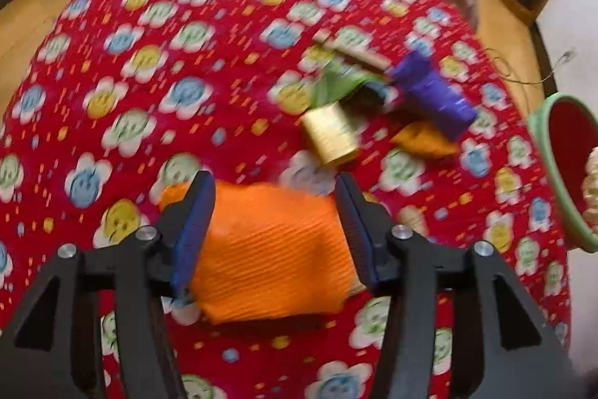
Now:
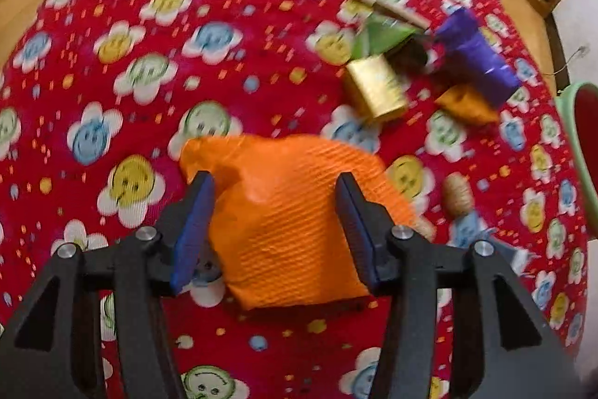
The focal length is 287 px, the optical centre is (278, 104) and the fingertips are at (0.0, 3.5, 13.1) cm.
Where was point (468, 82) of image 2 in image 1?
[425, 118]
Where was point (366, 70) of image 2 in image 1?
[320, 118]
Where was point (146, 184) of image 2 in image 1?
[134, 224]
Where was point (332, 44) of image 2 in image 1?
[293, 93]
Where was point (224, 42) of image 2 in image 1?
[196, 97]
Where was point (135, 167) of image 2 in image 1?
[124, 210]
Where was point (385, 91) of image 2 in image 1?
[337, 137]
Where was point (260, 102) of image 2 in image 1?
[227, 153]
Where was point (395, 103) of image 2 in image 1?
[347, 147]
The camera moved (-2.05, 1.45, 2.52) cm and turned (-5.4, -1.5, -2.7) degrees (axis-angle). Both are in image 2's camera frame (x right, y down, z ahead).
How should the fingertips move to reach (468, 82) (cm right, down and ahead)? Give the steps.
Same point in image 1: (425, 118)
Lens distortion: too large to triangulate
Estimated depth ≈ 18.2 cm
Right of the camera ≈ 14.4 cm
Down from the camera ≈ -1.7 cm
From the fingertips = (right, down, depth) - fingertips = (14.4, -1.7, 18.2) - (0.0, 3.5, 13.1) = (14.4, -5.2, 5.1) cm
If I closed now, would that point be between the fingertips? no
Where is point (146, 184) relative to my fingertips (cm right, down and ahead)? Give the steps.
Same point in image 1: (134, 224)
Lens distortion: too large to triangulate
Estimated depth ≈ 13.9 cm
Right of the camera ≈ -7.1 cm
Down from the camera ≈ 4.4 cm
From the fingertips = (right, down, depth) - fingertips = (-7.1, 4.4, 13.9) - (0.0, 3.5, 13.1) = (-7.1, 0.9, 0.8) cm
If I closed now, would that point be between the fingertips? no
